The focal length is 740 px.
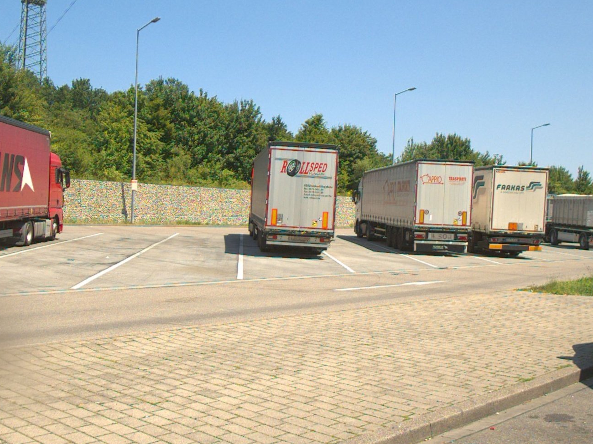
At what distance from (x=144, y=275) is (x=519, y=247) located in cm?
2098

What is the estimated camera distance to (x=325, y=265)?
2429cm

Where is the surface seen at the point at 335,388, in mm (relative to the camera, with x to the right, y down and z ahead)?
(335, 1356, 6326)

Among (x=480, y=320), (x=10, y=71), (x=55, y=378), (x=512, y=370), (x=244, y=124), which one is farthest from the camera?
(x=244, y=124)

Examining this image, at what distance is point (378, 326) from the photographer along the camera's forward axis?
9.73m

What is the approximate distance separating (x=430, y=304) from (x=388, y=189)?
26.1 metres

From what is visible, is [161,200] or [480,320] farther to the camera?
[161,200]

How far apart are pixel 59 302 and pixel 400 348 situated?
6.86 meters

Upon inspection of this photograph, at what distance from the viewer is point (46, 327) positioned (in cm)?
968

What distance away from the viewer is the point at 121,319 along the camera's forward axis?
10484mm

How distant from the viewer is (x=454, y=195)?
32524mm

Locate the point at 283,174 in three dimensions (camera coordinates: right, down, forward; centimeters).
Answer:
(-49, -164, 2662)

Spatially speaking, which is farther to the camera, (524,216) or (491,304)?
(524,216)

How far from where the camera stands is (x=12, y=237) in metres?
24.9

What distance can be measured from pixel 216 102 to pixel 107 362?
5473 cm

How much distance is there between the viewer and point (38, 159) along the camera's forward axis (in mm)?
26082

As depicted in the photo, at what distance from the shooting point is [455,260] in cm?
2975

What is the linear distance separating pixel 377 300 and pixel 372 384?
749 centimetres

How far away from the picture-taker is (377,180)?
41.2 m

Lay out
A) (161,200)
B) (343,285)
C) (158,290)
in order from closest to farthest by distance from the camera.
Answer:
(158,290)
(343,285)
(161,200)

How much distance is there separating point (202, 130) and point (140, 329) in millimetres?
48443

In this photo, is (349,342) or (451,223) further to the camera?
(451,223)

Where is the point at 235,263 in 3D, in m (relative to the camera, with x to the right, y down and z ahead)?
(-1.94, 1.25, 23.18)
